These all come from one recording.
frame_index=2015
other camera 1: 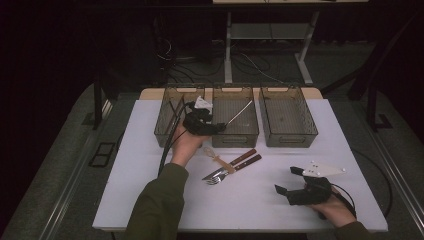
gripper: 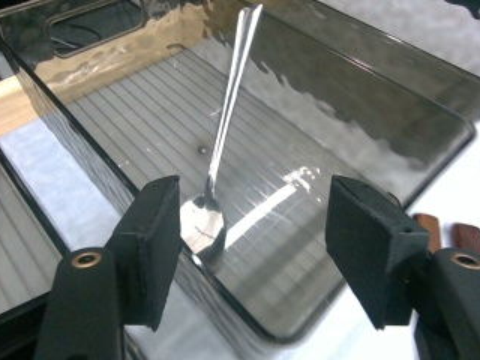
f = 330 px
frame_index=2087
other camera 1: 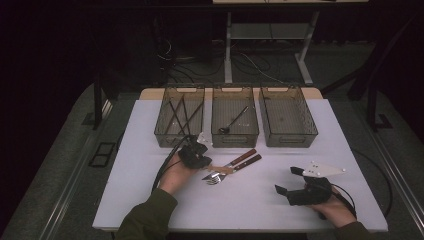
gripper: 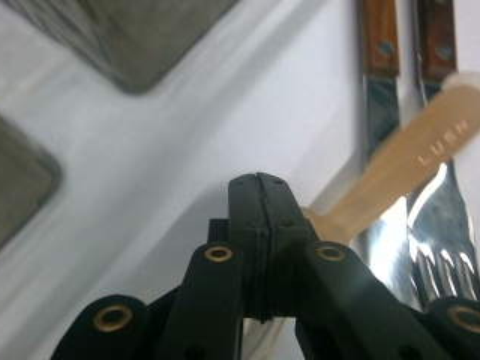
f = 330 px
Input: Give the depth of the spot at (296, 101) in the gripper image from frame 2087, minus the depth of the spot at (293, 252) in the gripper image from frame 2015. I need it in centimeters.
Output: -7.6 cm
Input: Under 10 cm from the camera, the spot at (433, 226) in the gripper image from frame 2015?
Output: no
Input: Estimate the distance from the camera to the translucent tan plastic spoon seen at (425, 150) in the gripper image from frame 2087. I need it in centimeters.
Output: 9.1 cm
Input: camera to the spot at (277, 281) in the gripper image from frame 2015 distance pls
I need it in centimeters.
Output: 19.2 cm
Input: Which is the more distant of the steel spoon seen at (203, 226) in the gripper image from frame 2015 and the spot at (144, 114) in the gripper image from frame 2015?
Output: the spot at (144, 114) in the gripper image from frame 2015
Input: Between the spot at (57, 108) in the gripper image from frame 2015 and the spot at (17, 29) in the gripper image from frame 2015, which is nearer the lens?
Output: the spot at (57, 108) in the gripper image from frame 2015
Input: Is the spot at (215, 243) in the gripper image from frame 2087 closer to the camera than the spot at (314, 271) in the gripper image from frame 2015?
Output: yes
